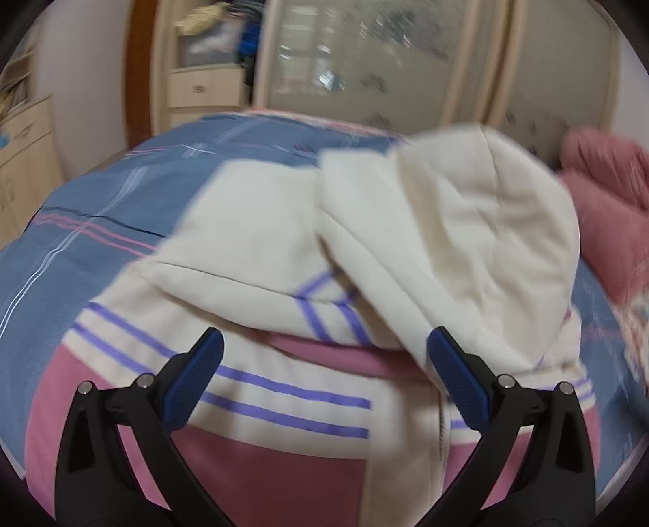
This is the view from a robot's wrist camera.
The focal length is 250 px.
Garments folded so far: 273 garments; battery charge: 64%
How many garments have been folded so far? So far, 273 garments have been folded.
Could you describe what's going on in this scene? A two-fingered black gripper with blue pads is pointed at a white and pink garment with purple-blue stripes, lying on a bed with a blue cover. Behind the bed are pale wooden furniture and large frosted panels, and a pink pillow or similar soft item sits at the right.
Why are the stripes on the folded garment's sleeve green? The stripes on the sleeve are actually purple-blue, not green.
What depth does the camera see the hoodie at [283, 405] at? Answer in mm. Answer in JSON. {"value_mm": 126}
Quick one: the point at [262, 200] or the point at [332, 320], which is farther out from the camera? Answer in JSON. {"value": "point at [262, 200]"}
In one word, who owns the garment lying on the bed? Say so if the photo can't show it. Unknown
